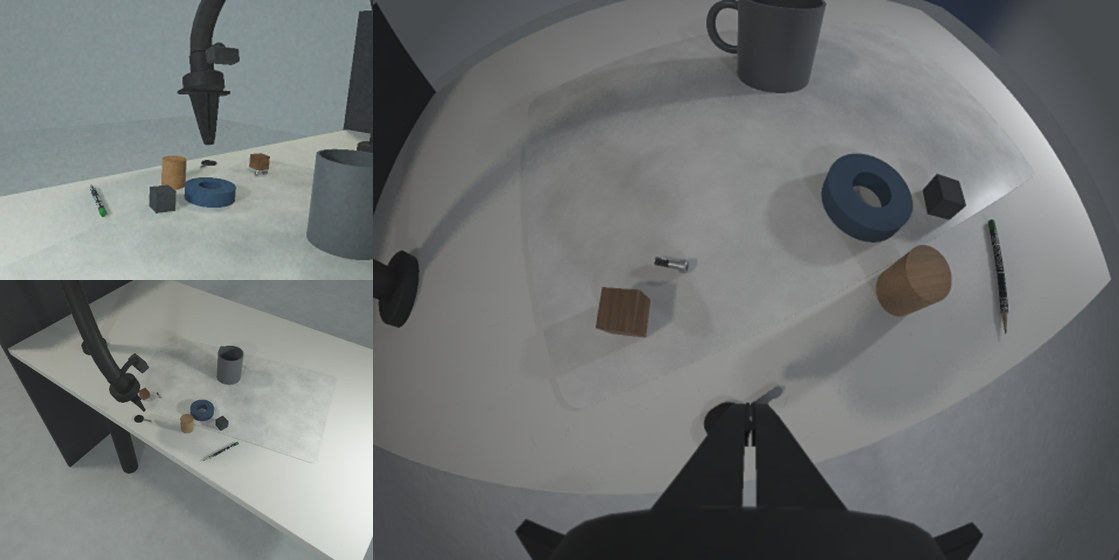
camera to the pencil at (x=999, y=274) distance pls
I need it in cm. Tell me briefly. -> 19.6 cm or so.
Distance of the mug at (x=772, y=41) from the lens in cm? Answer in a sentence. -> It's about 19.5 cm away.
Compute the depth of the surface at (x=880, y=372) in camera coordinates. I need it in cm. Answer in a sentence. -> The surface at (x=880, y=372) sits about 17.6 cm away.
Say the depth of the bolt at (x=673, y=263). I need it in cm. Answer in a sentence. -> The bolt at (x=673, y=263) sits about 18.4 cm away.
